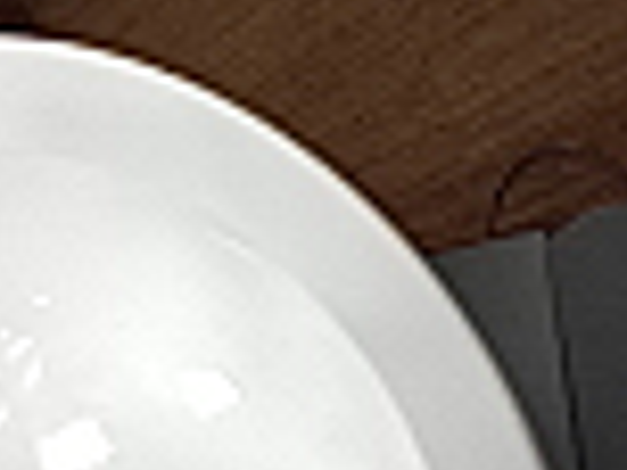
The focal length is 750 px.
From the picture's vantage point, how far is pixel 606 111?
69.0 centimetres

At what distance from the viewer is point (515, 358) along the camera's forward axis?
0.514 metres

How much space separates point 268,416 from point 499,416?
5.6cm

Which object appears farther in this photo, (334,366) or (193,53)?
(193,53)

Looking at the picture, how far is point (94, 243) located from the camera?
17.6 cm

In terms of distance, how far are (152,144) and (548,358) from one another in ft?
1.309

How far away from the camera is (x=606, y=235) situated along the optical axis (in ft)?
1.544

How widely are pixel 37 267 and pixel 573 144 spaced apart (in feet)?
2.011

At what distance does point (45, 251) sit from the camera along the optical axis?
0.177 metres

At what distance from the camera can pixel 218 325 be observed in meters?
0.174

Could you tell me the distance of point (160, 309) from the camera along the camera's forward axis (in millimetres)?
178

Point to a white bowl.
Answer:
(4,366)

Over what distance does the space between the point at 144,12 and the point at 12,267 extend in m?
0.984

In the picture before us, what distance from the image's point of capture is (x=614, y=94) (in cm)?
69.3

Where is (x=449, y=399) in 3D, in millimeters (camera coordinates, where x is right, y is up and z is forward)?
(26, -32, 144)

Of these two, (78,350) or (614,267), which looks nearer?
(78,350)

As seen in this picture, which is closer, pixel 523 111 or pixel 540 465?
pixel 540 465

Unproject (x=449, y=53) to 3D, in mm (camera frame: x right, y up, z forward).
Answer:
(152, 203, 822)
